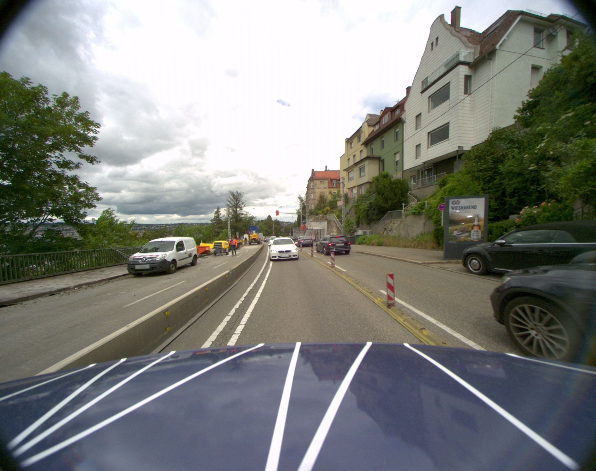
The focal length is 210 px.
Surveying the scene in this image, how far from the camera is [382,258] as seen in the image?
38.7 feet

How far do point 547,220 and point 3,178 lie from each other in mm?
20976

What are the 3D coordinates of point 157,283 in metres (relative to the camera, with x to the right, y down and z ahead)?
(-5.82, 1.87, 8.61)

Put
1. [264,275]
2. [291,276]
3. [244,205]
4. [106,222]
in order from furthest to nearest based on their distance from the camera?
1. [244,205]
2. [106,222]
3. [264,275]
4. [291,276]

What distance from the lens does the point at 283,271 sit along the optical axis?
981cm

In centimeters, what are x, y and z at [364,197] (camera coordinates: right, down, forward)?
(954, -585, 3047)

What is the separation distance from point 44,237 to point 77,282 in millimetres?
4629

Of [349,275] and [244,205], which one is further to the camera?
[244,205]

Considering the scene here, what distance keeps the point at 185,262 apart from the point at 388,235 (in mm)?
17306

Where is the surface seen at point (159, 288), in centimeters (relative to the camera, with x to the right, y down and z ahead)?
(-499, 183, 751)

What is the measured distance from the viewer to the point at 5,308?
5718mm

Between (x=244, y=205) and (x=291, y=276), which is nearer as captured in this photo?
(x=291, y=276)

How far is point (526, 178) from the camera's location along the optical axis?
9.55 metres

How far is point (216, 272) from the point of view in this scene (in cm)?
1050

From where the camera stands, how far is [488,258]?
588 cm

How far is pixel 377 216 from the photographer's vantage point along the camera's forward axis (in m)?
23.0

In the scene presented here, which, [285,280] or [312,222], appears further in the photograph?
[312,222]

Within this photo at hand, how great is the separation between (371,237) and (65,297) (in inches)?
816

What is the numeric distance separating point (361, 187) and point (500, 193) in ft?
79.9

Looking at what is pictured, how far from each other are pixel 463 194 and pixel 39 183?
839 inches

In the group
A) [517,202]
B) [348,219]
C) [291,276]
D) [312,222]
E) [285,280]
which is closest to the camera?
[285,280]

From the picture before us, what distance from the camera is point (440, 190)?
52.6 feet

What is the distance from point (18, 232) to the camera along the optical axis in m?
12.1
